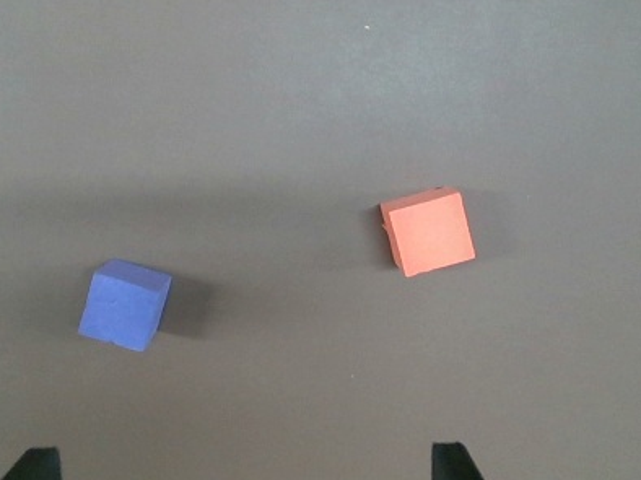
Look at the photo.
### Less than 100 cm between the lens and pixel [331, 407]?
yes

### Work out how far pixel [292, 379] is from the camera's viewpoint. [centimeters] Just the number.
61.9

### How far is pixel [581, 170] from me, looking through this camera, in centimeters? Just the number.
58.5

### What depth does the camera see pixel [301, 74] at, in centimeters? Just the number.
56.3

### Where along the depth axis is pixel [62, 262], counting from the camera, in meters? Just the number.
0.592

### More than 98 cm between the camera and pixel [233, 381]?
no

